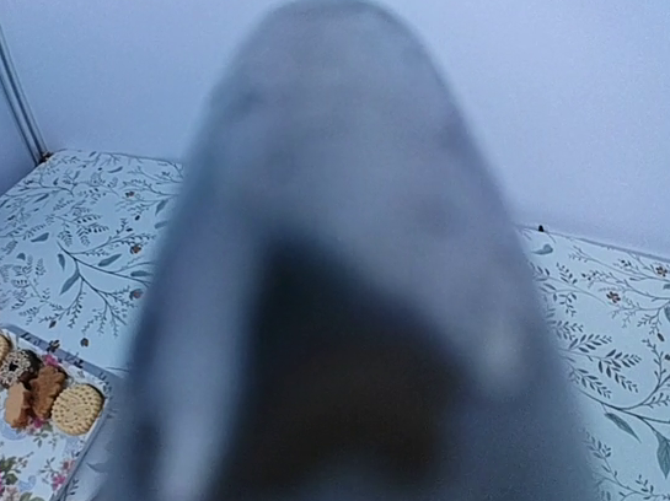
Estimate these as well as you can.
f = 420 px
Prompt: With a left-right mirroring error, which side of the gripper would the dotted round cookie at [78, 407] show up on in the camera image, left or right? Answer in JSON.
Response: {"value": "right"}

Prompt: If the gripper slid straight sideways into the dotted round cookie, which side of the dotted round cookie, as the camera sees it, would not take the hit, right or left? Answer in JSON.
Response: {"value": "left"}

